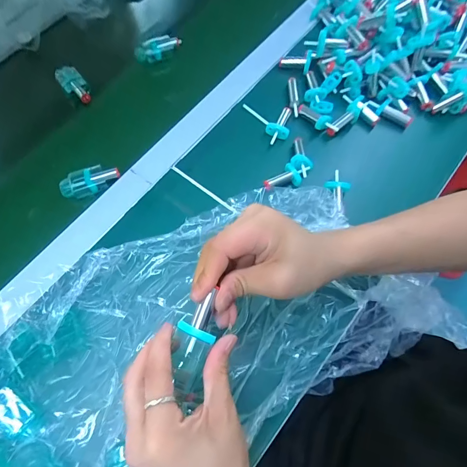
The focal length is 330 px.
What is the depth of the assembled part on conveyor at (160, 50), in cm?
50.9
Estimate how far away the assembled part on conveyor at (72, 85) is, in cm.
49.3
